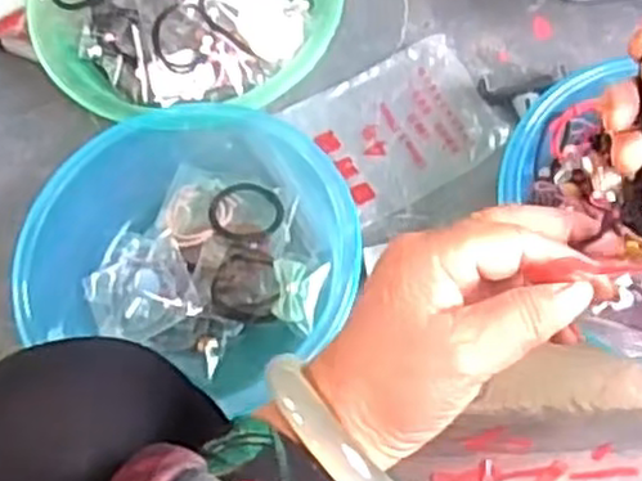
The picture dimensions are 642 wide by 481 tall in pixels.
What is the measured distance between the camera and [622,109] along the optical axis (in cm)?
33.3

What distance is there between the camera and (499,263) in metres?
0.324

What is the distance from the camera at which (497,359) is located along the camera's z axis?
0.306 meters

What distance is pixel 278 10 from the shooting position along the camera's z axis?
0.676 m

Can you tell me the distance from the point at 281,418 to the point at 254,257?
1.054 feet

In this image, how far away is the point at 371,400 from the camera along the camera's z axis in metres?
0.310

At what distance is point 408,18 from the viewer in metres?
0.740

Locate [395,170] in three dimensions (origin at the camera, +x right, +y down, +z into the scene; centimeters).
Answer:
(6.1, -5.6, 69.1)

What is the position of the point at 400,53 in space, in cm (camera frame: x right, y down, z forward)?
(6.9, -15.6, 72.0)

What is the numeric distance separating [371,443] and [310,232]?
1.149 feet

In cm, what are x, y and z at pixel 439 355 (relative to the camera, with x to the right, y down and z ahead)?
(4.2, 3.9, 30.3)

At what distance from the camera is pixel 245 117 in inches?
25.45

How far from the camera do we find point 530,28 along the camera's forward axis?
72.1cm

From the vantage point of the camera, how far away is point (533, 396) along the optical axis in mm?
606
